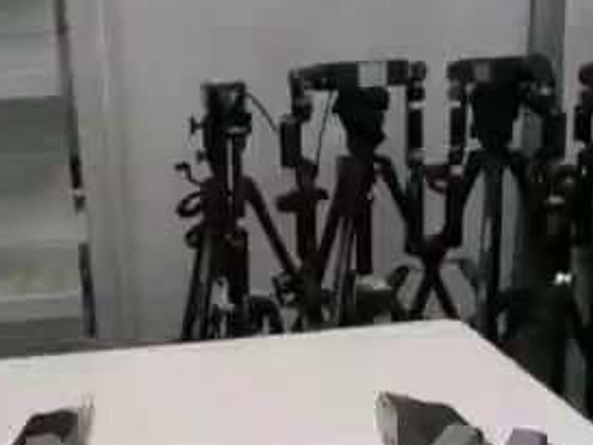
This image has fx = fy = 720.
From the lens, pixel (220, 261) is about 123 cm away.
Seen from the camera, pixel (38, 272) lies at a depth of 132 cm.
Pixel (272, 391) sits 67 cm from the camera.
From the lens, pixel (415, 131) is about 151 cm away.
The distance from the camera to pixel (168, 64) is 169 cm.
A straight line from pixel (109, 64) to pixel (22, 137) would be 29 cm long.
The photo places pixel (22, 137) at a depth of 148 cm.
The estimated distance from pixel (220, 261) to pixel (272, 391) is 58 cm.
